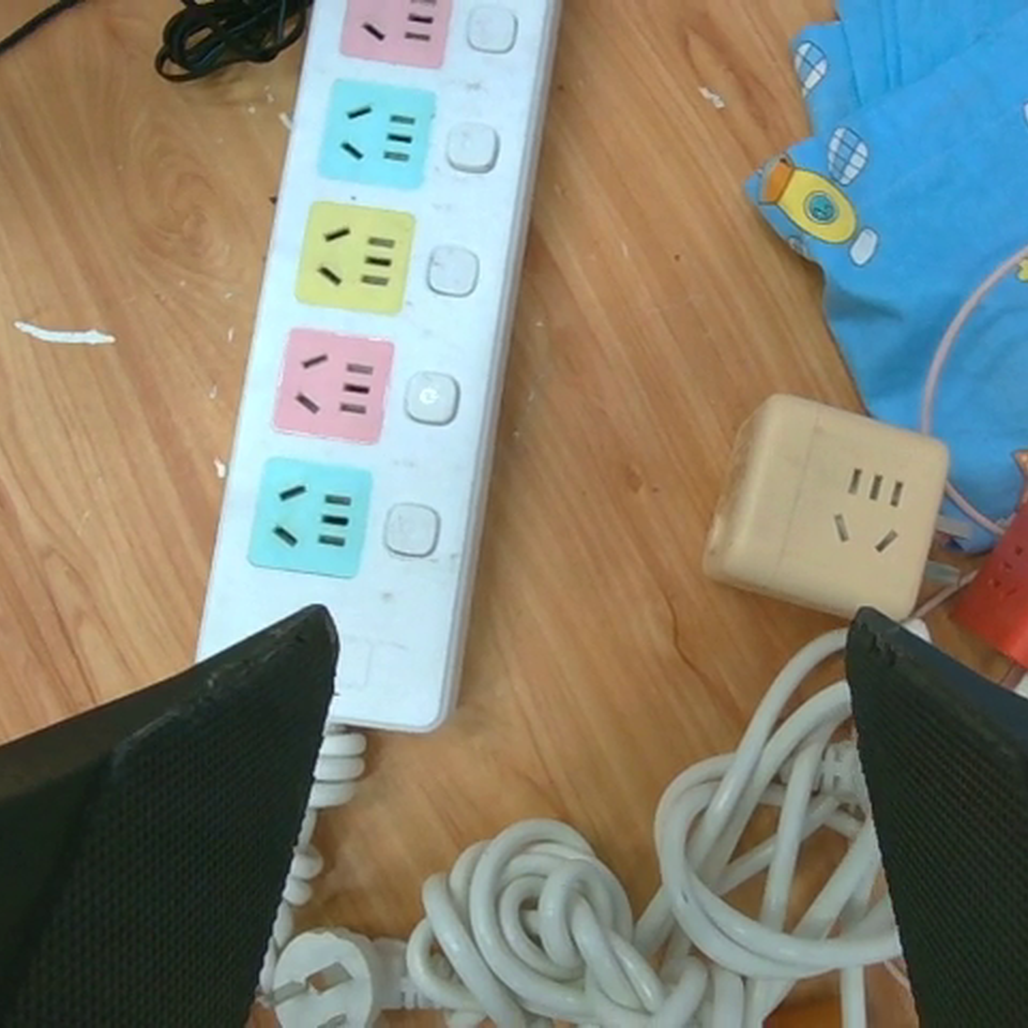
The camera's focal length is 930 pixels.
Would sliding the plug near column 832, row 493 rightward in the image start closing the horizontal gap to the power strip? -> no
If the power strip were stacked directly on top of the plug, which way would the power strip have to shift sideways in the image: left or right? -> right
Scanning this photo from top to bottom, which of the plug or the power strip do you reach last? -> the plug
